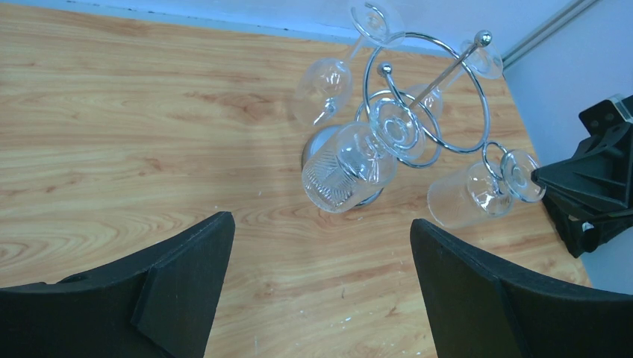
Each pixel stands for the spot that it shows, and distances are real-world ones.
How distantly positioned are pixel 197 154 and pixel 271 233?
15.1 centimetres

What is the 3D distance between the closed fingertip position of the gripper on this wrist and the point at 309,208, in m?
0.342

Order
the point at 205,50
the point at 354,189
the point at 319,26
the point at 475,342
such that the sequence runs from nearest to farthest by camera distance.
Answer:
1. the point at 475,342
2. the point at 354,189
3. the point at 205,50
4. the point at 319,26

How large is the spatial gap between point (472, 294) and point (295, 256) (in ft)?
1.258

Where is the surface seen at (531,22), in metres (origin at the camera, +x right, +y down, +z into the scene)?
(0.497, -0.380, 0.757)

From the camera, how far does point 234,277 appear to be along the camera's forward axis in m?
0.416

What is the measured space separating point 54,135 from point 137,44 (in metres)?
0.177

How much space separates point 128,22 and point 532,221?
0.828 meters

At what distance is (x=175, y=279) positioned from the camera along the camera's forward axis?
0.304ft

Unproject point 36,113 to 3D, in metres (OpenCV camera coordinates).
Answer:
(-0.352, -0.085, 0.392)

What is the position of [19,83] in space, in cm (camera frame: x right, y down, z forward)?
(-37.6, -12.2, 39.6)

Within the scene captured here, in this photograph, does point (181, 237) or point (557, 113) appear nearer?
point (181, 237)

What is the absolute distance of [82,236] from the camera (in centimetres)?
36.8

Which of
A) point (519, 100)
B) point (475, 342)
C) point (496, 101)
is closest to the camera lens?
point (475, 342)

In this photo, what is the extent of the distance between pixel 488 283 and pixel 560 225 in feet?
2.517

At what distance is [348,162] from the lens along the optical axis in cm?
28.2

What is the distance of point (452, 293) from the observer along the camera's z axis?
10.1 cm

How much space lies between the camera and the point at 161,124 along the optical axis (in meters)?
0.447

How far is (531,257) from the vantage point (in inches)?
25.08

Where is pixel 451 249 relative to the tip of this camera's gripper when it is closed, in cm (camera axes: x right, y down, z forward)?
(4.2, 0.3, -4.7)

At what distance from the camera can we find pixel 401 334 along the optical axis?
0.477 meters

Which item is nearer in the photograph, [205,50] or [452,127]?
[205,50]

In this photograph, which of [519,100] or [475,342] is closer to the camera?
[475,342]

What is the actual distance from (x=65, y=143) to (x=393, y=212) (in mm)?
474

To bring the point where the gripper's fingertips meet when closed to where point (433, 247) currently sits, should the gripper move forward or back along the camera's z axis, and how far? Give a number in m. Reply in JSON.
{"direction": "back", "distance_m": 0.031}

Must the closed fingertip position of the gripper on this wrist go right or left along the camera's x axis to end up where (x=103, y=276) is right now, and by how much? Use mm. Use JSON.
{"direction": "left", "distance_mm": 51}

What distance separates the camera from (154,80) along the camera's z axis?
46.5cm
